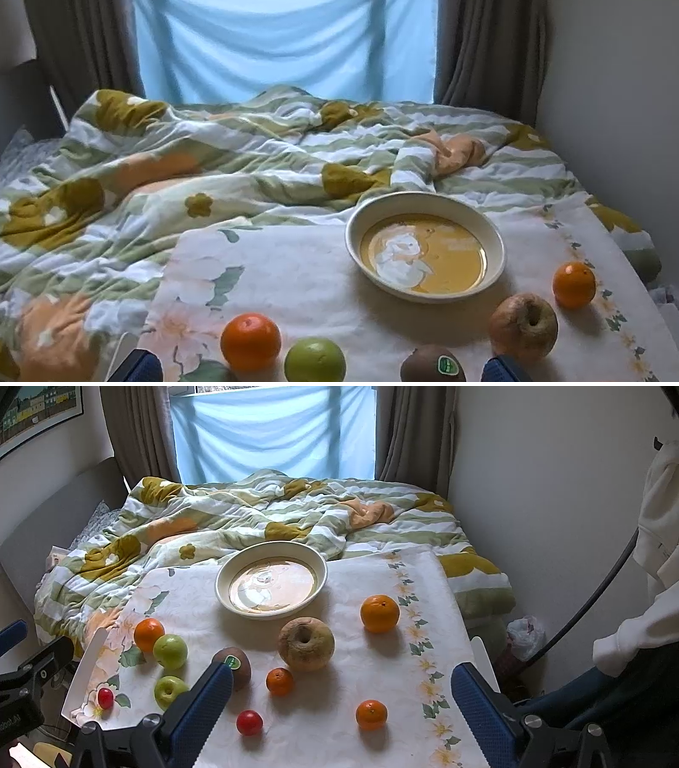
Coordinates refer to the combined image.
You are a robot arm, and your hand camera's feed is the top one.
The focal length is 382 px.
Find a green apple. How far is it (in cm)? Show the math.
Position in the image: (314, 366)
Edge pixels: (283, 366), (345, 366)
Apparent size = 345 − 283 = 62 px
Physical size ≈ 5.3 cm
Depth = focal length × physical size / apparent size = 382 × 5.3 / 62 = 32.7 cm
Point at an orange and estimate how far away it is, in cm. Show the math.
Position in the image: (250, 341)
Edge pixels: (221, 349), (281, 336)
Apparent size = √((281 − 221)² + (349 − 336)²) = 61 px
Physical size ≈ 5.7 cm
Depth = focal length × physical size / apparent size = 382 × 5.7 / 61 = 35.7 cm
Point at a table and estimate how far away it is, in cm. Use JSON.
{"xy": [302, 263], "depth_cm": 46.6}
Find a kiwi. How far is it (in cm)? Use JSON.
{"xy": [433, 376], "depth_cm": 30.1}
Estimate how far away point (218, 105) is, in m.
1.373
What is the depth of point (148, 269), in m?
0.732
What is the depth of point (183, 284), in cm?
44.0
